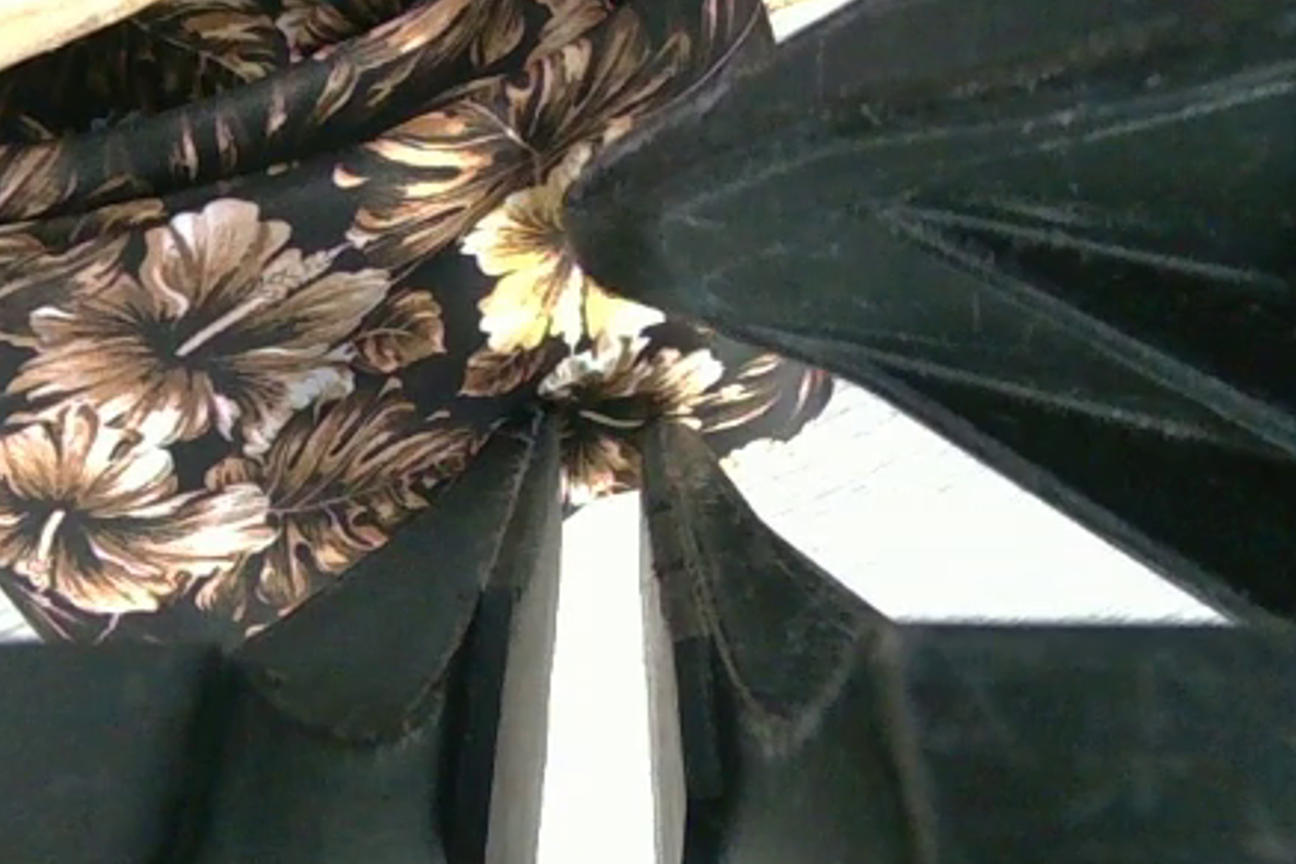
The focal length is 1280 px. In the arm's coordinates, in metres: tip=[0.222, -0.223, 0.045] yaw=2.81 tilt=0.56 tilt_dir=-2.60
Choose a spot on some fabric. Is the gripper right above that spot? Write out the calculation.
Fabric: pixel (176, 282)
Spot straight below the gripper: (593, 436)
Gap right in the image: about -0.043 m
Gap up in the image: about 0.036 m
Image right, in the arm's axes = (cos(yaw), sin(yaw)) = (cos(2.81), sin(2.81)) = (-0.946, 0.326)
Image up, in the arm's axes = (-sin(yaw), cos(yaw)) = (-0.326, -0.946)
Move = gap right * image right + gap up * image up = -0.043 * (-0.946, 0.326) + 0.036 * (-0.326, -0.946) = (0.029, -0.048) m
Target = tip + move = (0.222, -0.223) + (0.029, -0.048) = (0.251, -0.271) m
Distance to move = sqrt(0.029^2 + (-0.048)^2) = 0.056 m
Lined up (within 0.02 m)? 0.056 >= 0.02, so no
